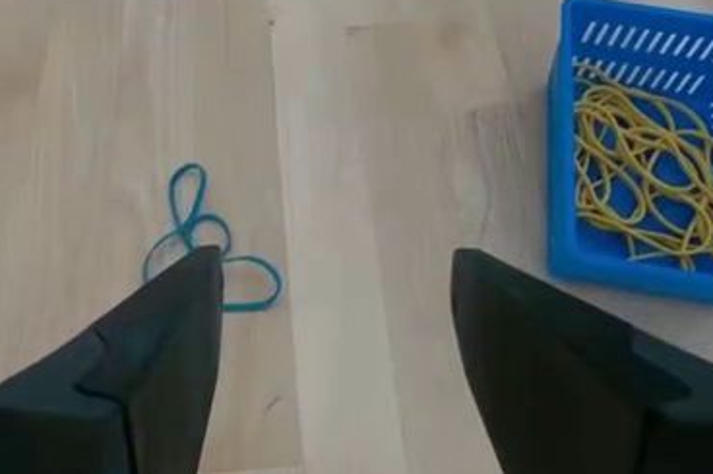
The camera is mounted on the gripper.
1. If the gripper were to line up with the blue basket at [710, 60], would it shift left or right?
Right
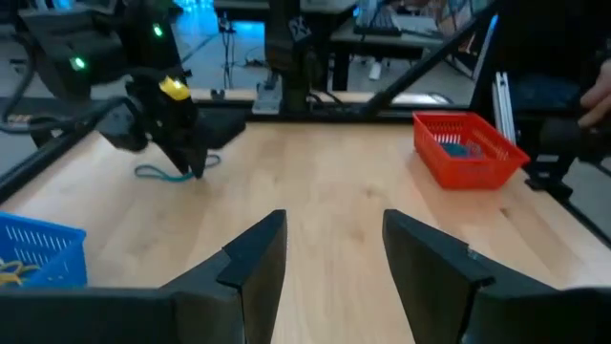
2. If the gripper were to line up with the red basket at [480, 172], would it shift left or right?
Right
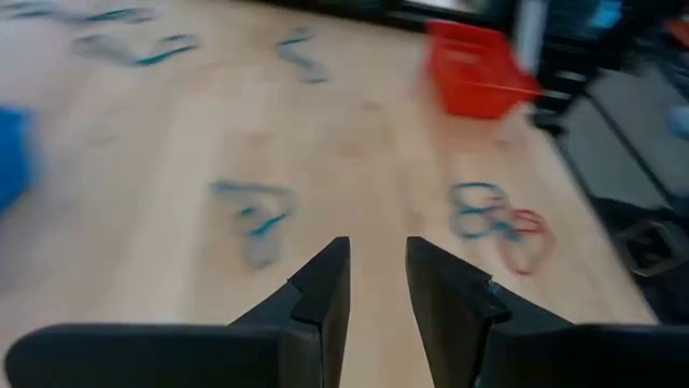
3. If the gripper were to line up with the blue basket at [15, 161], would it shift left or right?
Left
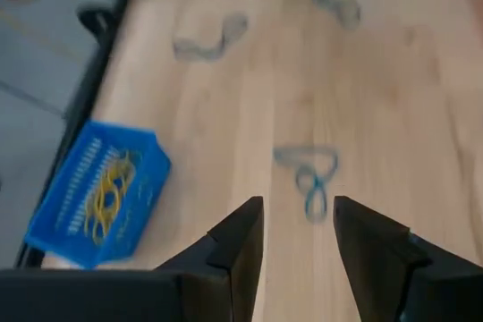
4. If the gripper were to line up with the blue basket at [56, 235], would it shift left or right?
Left
